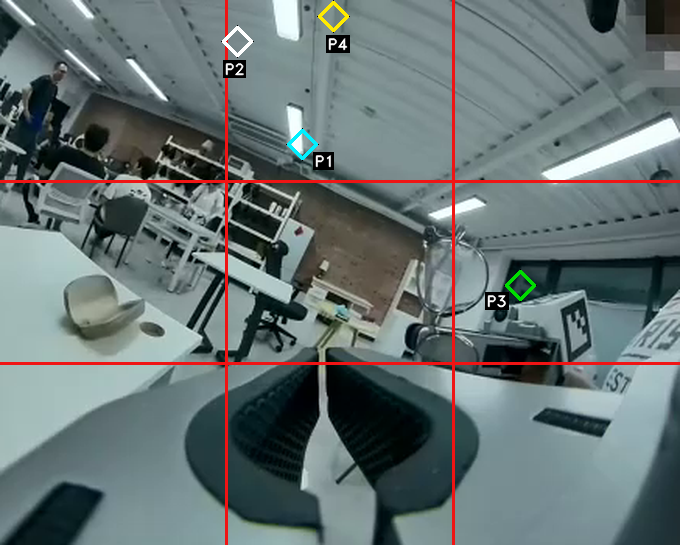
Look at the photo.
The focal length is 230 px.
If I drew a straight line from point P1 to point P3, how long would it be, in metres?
4.63 m

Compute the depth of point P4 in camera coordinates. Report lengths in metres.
1.08 m

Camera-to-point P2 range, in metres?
1.72 m

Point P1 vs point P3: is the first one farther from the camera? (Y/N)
N

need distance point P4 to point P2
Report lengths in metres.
1.52 m

